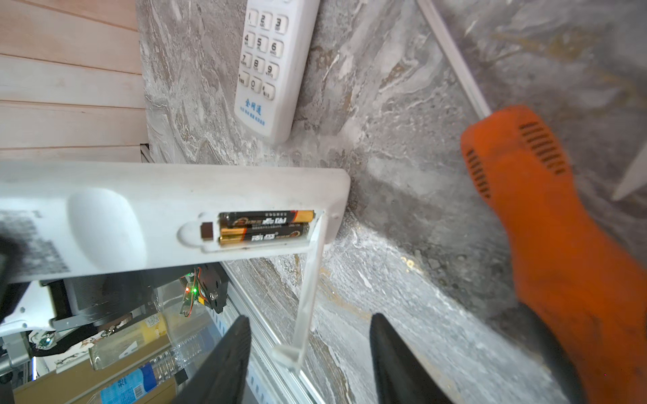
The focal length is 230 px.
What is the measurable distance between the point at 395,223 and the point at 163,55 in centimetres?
36.6

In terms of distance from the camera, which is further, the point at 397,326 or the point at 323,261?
the point at 323,261

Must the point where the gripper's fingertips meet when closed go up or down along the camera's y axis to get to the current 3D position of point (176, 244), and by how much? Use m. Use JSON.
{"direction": "up", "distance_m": 0.032}

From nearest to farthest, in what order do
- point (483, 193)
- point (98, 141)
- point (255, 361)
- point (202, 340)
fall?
point (483, 193) < point (255, 361) < point (202, 340) < point (98, 141)

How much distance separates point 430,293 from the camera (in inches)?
4.34

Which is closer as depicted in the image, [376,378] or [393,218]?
[376,378]

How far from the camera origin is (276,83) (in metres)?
0.129

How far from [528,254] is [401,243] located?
53 millimetres

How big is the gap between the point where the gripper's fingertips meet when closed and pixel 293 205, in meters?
0.049

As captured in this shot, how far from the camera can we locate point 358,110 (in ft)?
0.395

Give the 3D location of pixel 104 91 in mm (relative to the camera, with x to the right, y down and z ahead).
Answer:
(-394, -194, 436)

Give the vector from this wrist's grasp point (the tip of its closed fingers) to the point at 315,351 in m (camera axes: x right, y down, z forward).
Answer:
(0.007, 0.068, 0.091)

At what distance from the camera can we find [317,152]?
0.145 m

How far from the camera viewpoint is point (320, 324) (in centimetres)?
17.4

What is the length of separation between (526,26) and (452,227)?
0.227ft

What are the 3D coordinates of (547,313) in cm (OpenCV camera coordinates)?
(6.7, 3.0, 6.3)

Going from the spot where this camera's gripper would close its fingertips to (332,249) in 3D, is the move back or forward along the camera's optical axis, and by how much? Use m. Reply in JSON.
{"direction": "forward", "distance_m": 0.058}

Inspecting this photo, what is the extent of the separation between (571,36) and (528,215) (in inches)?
2.05

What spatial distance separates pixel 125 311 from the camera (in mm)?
248

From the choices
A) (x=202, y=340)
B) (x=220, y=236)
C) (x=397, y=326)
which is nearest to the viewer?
(x=220, y=236)

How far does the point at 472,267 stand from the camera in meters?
0.096

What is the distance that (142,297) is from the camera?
26.4 cm

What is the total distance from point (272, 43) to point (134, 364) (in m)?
0.860

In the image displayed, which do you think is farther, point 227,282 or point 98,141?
point 98,141

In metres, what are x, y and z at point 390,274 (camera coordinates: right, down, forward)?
(0.045, 0.039, 0.124)

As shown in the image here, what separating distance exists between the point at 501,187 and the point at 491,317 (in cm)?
5.8

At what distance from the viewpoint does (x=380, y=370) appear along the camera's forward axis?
85 mm
